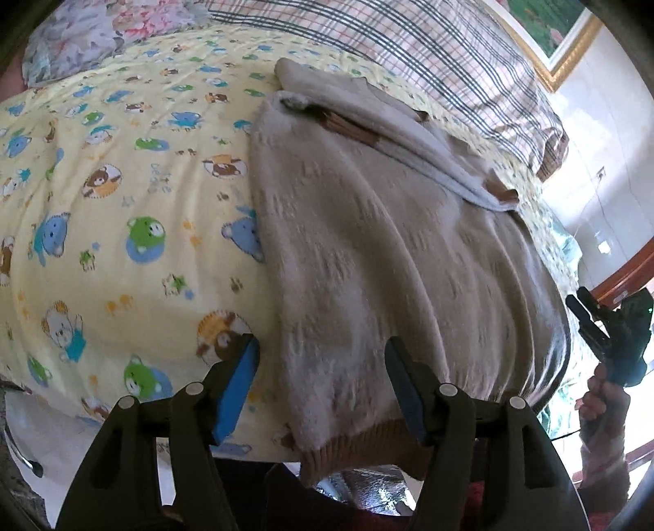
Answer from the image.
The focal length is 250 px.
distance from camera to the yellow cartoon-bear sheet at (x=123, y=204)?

about 107 mm

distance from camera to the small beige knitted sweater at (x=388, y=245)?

about 151 mm

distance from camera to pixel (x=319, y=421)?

about 106 mm

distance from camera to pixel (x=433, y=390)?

about 76 mm

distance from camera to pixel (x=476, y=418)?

about 62 mm

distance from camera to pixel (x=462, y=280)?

about 201 mm

